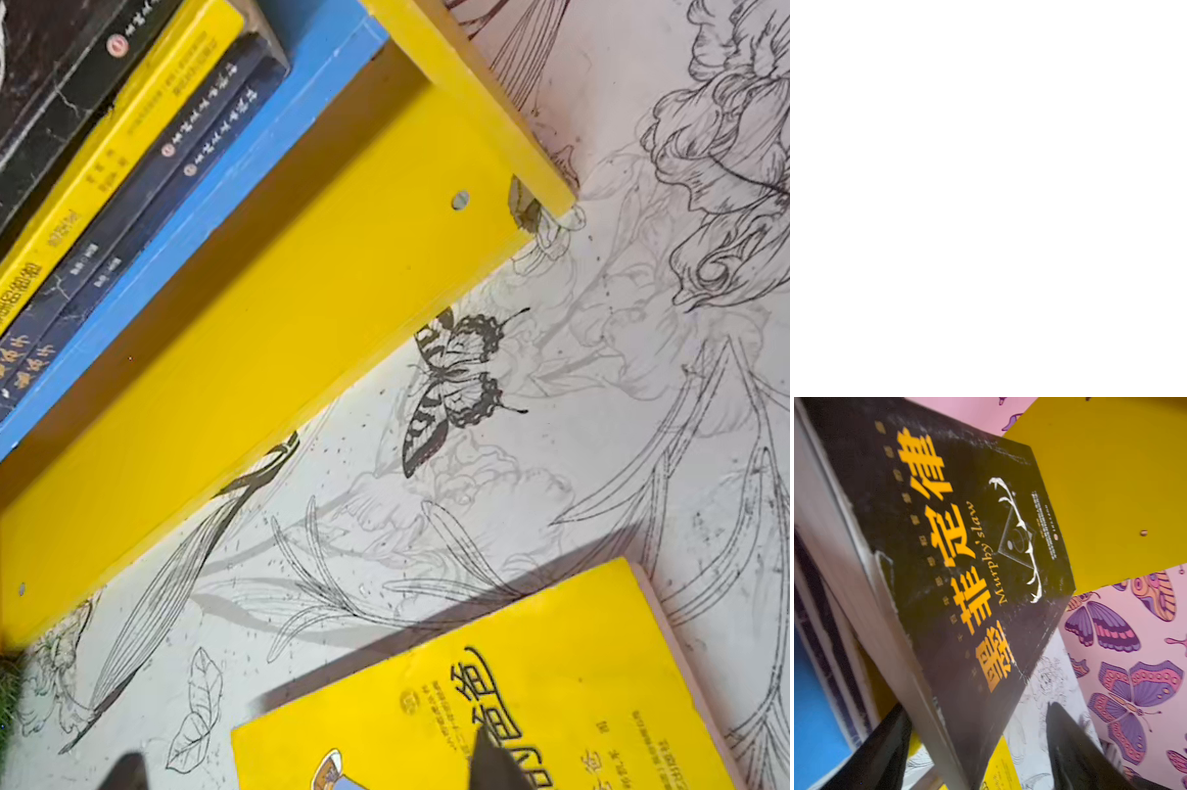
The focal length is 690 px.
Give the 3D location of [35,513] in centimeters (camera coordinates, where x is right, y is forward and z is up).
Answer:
(-28.7, 51.7, -8.8)

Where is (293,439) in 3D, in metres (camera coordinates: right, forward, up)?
(-0.061, 0.393, -0.024)

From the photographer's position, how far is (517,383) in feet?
1.053

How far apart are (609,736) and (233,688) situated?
207 mm

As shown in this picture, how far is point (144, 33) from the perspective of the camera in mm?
200

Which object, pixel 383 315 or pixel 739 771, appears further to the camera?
pixel 383 315

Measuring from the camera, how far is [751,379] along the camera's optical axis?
0.268 meters

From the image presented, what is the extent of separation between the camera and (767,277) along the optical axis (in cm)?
27.5

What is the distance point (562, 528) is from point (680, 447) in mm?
53

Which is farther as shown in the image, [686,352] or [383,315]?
[383,315]

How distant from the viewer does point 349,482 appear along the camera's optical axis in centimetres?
36.1

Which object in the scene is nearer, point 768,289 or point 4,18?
point 4,18

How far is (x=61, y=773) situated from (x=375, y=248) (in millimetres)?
382

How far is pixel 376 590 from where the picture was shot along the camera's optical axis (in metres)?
0.336

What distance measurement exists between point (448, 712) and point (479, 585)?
5.1 cm

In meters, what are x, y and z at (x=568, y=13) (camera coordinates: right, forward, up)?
(0.083, 0.355, 0.176)

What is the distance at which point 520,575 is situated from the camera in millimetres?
298

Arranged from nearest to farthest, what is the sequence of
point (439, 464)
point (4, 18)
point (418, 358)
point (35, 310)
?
1. point (4, 18)
2. point (35, 310)
3. point (439, 464)
4. point (418, 358)

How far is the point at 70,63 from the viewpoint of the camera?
0.655 ft

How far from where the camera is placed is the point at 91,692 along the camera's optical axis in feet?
1.448

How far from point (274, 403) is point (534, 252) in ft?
0.528

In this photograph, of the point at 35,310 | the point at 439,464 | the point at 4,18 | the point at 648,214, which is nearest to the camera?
the point at 4,18
